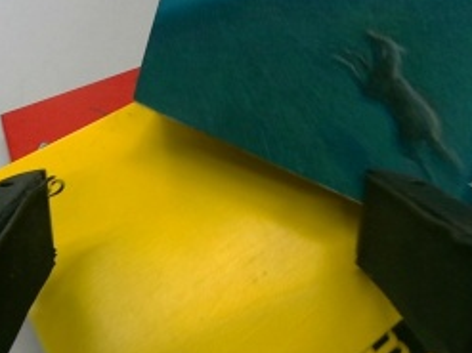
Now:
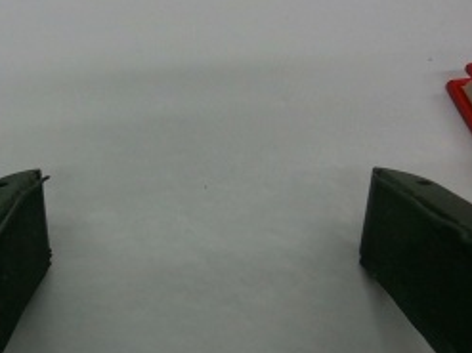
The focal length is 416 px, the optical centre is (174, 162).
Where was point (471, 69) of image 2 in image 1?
[3, 118]
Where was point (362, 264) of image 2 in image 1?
on the gripper
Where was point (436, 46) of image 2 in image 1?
[14, 100]
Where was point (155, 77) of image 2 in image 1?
out of view
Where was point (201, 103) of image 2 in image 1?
out of view
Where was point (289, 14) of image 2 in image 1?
out of view
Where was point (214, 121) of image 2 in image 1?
out of view
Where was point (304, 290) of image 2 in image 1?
out of view
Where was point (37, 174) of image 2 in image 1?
on the gripper
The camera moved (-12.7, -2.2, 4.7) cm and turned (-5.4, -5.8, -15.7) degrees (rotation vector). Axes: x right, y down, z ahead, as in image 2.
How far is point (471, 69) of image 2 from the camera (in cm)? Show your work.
In image 1: (3, 118)
Lens distortion: small
Corrected for the turn = (3, 118) rotated by (5.4, 5.8, 15.7) degrees = (70, 42)
Shift in x = 70 - 471 = -401 px
Pixels from centre = 70 - 174 = -104 px
Depth = (focal length · move right - pixels from centre · move ahead) / shift = (416 · (-12.7) - (-104) · 4.7) / (-401) = (-5283.2 - (-488.8)) / (-401) = -4794.4 / (-401) = 12.0 cm
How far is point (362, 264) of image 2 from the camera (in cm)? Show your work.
In image 1: it moves with the camera, so can't triangulate
Depth ≈ 10.1 cm
